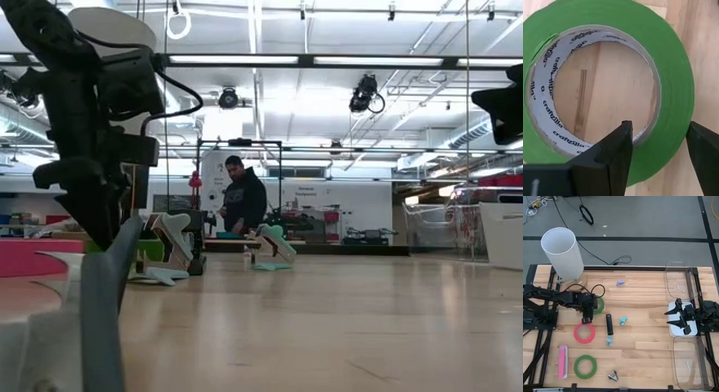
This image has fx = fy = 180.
- how should the end effector move to reach the bright green tape roll at (676,82), relative to itself
Report lengths in millimetres. No need to be exact.
= right 7 / up 32 / back 3
